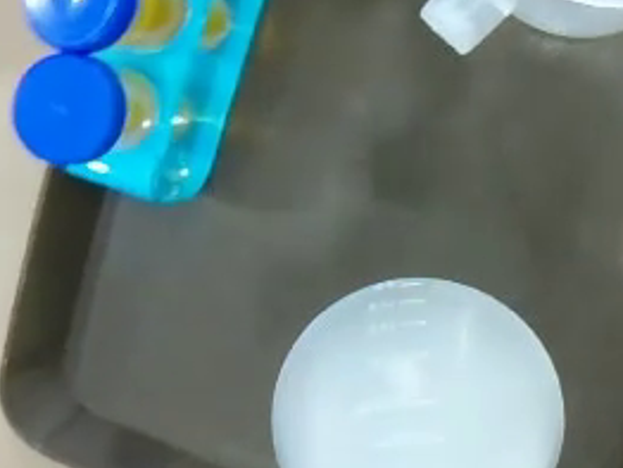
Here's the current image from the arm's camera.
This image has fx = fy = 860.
[request] Estimate the distance from the camera to the surface at 407,100.
[reply] About 0.342 meters.
[request] For this photo, is the surface at 108,388 or the surface at 612,298 closer to the camera?
[reply] Looks like the surface at 612,298.
[request] Estimate the distance from the camera to the surface at 160,217.
[reply] Maybe 0.370 meters.
[request] Distance from camera to the surface at 51,343: does it exceed 0.27 meters?
[reply] Yes.
[request] Please give distance of the surface at 51,343 from the surface at 124,333.
[reply] Looks like 0.035 meters.
